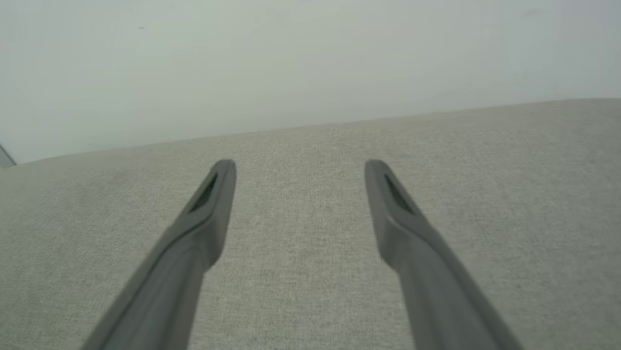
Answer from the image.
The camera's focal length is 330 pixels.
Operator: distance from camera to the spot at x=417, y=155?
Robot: Approximately 14.0 inches.
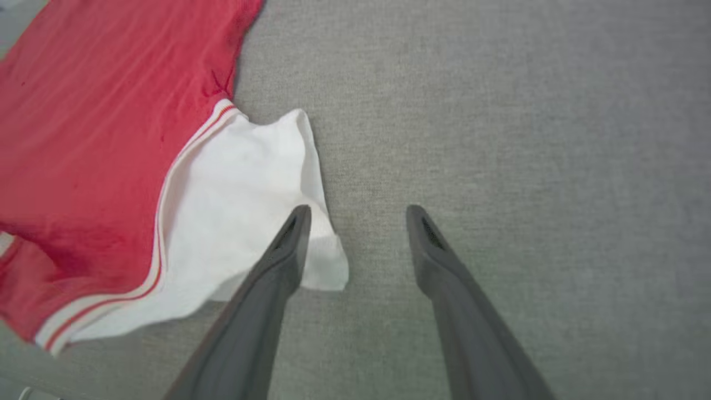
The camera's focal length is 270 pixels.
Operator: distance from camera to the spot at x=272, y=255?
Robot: Approximately 3.2 inches.
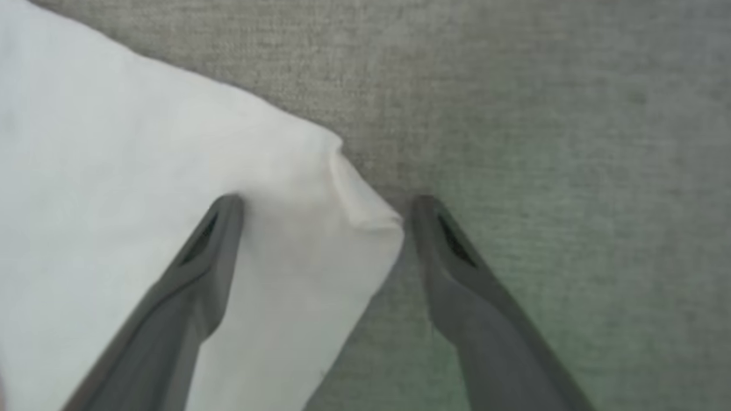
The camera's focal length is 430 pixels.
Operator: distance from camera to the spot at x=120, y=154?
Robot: Approximately 3.9 inches.
